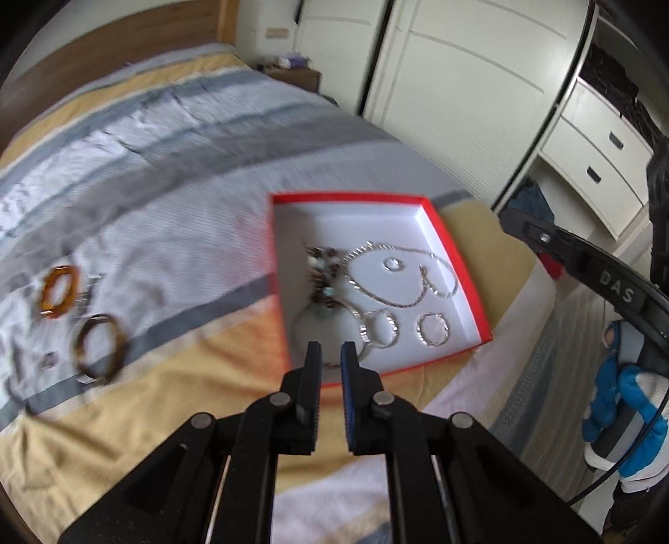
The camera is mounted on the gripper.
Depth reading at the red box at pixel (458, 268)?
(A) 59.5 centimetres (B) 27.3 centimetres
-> (B)
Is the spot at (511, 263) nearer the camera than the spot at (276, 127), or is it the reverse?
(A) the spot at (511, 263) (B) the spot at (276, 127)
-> (A)
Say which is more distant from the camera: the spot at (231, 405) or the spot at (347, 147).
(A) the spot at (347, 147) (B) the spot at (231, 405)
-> (A)
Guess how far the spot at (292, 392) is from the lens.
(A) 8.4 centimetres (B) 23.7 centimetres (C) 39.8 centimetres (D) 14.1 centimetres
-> (A)
